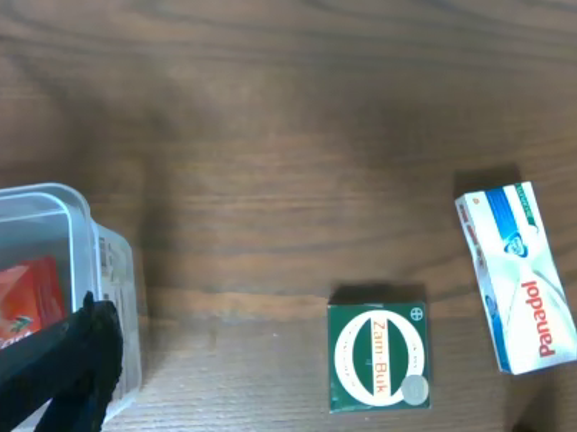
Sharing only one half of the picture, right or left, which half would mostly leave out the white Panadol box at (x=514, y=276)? left
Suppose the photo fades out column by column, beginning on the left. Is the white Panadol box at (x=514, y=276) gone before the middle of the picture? no
